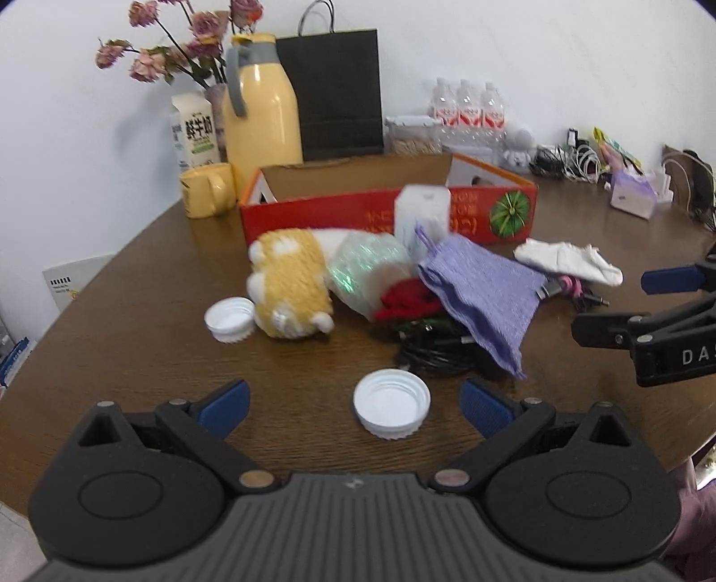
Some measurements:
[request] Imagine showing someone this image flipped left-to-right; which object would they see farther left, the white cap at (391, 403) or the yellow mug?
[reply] the white cap
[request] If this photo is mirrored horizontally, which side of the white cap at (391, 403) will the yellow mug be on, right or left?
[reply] right
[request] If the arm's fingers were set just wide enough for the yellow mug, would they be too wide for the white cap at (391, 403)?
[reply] yes
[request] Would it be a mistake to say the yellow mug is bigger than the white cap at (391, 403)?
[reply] no
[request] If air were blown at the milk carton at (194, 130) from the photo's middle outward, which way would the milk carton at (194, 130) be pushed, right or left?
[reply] left
